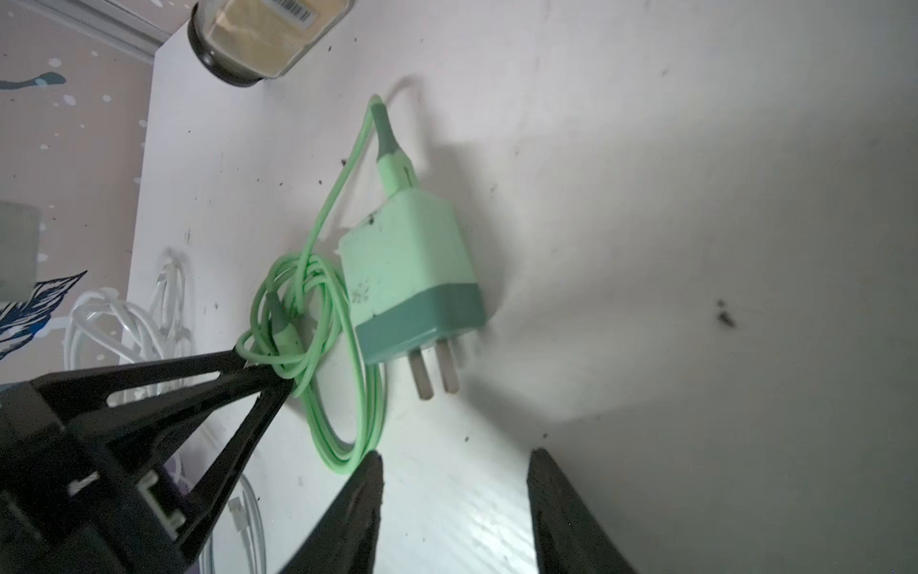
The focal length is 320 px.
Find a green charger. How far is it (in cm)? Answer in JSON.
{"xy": [409, 276], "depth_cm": 9.6}
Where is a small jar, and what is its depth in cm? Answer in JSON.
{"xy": [250, 38], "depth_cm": 17.7}
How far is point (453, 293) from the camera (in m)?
0.096
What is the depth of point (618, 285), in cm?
8.8
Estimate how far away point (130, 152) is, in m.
0.473
